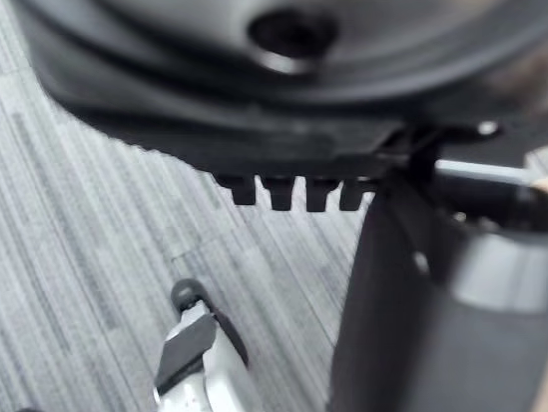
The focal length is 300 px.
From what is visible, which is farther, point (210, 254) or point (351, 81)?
point (210, 254)

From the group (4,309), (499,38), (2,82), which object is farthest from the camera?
(2,82)

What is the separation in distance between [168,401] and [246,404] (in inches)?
2.28

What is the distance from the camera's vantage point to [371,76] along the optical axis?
0.043 m

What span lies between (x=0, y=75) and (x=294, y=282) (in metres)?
0.649

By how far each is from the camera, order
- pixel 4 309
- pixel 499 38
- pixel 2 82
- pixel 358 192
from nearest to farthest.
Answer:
pixel 499 38
pixel 358 192
pixel 4 309
pixel 2 82

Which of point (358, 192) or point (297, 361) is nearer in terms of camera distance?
point (358, 192)

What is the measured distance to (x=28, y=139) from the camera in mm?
568

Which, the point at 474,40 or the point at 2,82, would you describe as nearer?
the point at 474,40

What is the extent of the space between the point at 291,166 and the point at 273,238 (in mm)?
523

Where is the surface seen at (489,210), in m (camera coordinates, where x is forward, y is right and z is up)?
(0.050, 0.039, -0.001)

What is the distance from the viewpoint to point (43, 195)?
21.58 inches

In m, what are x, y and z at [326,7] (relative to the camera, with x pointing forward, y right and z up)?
(0.043, 0.008, 0.027)

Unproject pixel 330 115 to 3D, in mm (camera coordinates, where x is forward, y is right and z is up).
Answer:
(47, 9, 14)

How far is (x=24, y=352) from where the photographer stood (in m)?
0.486

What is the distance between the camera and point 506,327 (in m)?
0.039

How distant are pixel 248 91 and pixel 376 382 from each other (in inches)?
2.29

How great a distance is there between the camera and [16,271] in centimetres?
51.4

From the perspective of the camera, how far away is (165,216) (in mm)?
565

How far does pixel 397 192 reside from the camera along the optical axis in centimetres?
6.1

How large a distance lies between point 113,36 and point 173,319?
54.9 cm

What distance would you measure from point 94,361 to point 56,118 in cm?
42.5

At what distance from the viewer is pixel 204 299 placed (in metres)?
0.513
